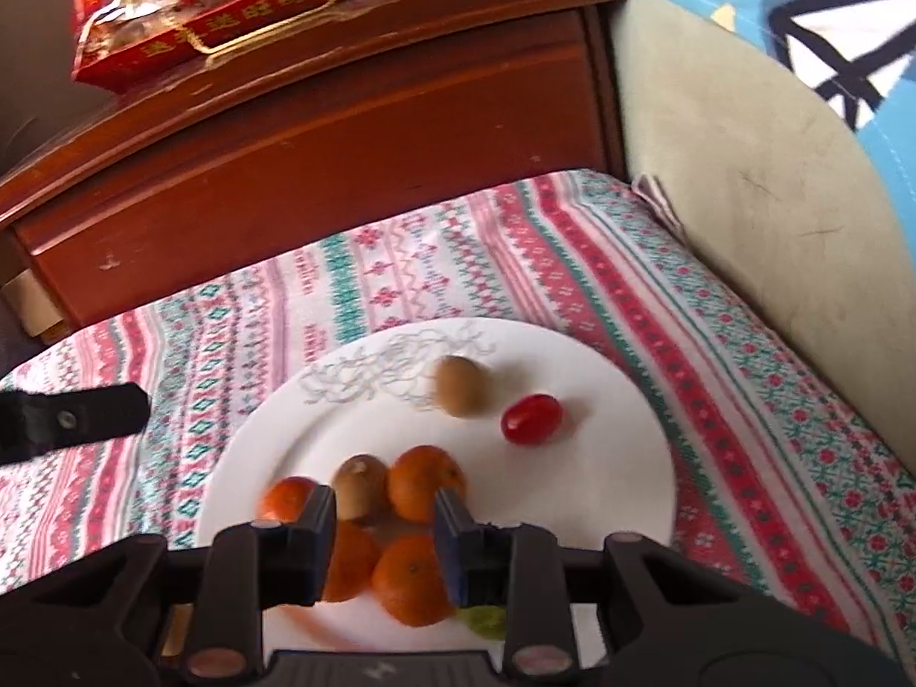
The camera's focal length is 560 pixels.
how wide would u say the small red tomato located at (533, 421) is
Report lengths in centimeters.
2.7 cm

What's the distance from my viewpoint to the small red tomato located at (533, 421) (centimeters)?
23.3 cm

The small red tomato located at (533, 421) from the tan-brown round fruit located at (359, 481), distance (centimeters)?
7.9 cm

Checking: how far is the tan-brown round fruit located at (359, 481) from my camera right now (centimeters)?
22.4 cm

